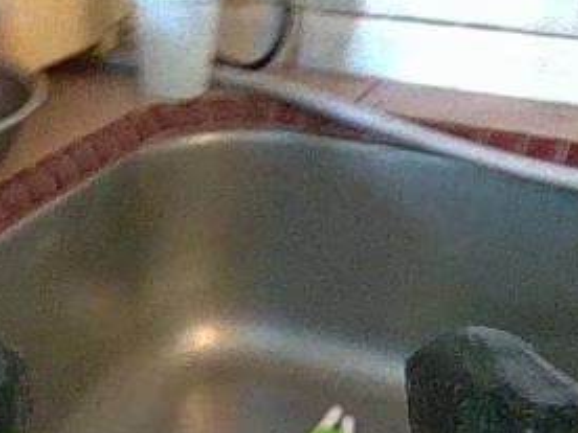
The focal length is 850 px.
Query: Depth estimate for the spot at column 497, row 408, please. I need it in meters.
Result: 0.082
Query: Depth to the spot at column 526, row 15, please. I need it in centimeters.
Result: 51.5
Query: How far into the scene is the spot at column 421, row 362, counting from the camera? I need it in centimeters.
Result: 10.0
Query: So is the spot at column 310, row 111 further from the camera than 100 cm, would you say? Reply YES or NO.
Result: NO
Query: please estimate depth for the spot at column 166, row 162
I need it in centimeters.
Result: 46.8
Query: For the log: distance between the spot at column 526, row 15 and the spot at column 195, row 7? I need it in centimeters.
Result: 18.9
